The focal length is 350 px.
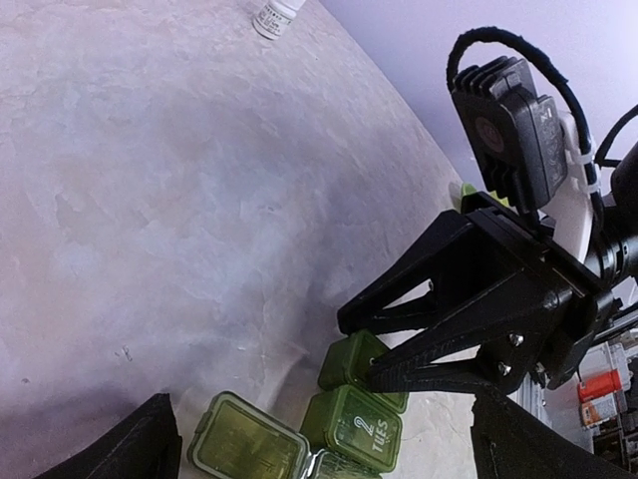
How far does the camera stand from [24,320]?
81 mm

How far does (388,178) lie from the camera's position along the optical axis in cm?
32.3

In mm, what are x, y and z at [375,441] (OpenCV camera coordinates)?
(22, 82, 127)

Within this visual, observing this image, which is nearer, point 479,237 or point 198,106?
point 479,237

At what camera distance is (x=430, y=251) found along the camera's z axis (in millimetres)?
158

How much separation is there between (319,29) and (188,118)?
339mm

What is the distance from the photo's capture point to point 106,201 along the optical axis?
12.1 centimetres

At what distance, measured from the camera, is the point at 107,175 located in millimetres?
126

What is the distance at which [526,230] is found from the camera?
5.83 inches

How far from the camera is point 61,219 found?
104 millimetres

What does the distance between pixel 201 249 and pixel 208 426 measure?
0.075 meters

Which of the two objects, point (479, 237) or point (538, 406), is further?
point (538, 406)

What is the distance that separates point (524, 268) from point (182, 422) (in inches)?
5.64

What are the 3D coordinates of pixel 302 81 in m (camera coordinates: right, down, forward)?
(-0.016, -0.143, 0.297)

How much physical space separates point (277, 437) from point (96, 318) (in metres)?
0.074

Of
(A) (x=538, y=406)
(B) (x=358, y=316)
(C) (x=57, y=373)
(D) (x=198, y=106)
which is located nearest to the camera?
(C) (x=57, y=373)

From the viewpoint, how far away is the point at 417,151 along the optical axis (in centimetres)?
43.3

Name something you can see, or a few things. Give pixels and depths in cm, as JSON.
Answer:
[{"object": "green plastic weekly pill organiser", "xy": [351, 424], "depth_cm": 12.3}]
